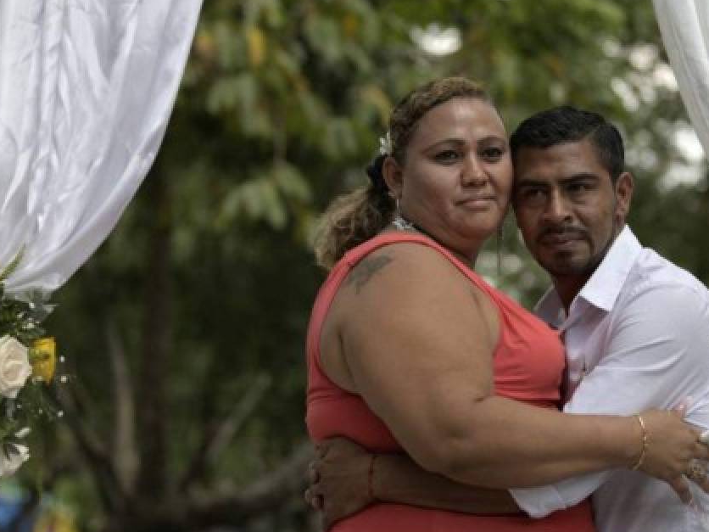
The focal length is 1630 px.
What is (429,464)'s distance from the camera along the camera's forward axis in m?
3.10

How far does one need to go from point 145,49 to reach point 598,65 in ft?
21.1

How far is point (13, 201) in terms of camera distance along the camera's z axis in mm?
3648

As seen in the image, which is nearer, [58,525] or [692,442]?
[692,442]

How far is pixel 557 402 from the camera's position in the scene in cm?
345

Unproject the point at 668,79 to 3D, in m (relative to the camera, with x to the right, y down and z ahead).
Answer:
(2.48, -1.48, 12.84)

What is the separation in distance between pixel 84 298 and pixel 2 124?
33.3 feet

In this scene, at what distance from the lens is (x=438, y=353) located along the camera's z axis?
306 centimetres

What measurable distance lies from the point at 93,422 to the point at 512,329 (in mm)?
10865

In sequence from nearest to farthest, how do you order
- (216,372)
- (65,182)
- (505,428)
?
1. (505,428)
2. (65,182)
3. (216,372)

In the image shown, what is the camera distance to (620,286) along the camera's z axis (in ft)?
11.7

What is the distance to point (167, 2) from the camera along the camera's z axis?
3.77m

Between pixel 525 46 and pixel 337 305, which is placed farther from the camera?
pixel 525 46

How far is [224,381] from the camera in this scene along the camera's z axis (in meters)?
15.1

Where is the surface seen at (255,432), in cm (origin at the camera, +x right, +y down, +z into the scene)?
(-99, 166, 1638)

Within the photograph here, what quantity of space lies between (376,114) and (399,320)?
5.86 meters

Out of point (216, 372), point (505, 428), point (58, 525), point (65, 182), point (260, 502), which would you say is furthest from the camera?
point (58, 525)

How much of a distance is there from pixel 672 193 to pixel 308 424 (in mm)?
10163

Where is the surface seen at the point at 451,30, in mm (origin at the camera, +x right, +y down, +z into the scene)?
(570, -1385, 9579)

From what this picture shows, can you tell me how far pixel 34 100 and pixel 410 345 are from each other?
3.89ft

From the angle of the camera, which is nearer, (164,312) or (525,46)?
(525,46)

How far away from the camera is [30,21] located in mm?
3777

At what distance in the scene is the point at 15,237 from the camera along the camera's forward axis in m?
3.63
